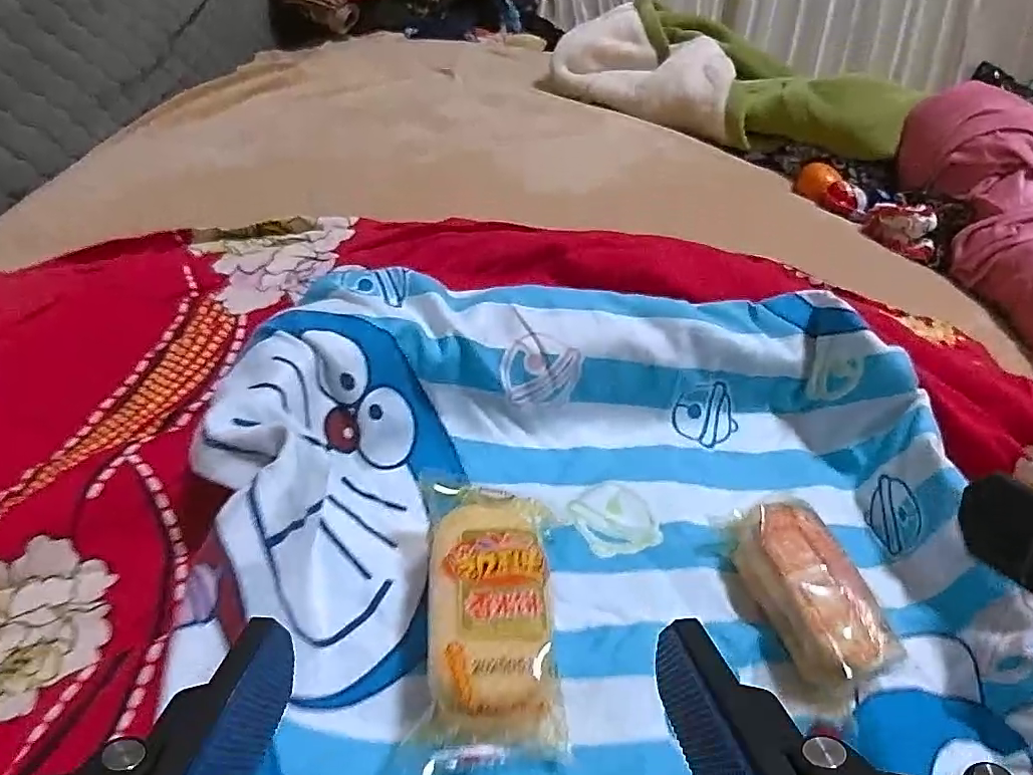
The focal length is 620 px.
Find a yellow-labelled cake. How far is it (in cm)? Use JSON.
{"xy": [493, 630], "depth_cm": 18.3}
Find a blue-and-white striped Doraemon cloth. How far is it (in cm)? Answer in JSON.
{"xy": [641, 420], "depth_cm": 28.5}
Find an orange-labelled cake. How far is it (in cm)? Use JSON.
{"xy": [812, 590], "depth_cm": 20.0}
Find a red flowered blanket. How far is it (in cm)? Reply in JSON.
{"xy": [19, 420], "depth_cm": 24.8}
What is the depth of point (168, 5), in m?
0.754
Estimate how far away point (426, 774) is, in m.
0.175
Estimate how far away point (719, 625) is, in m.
0.218
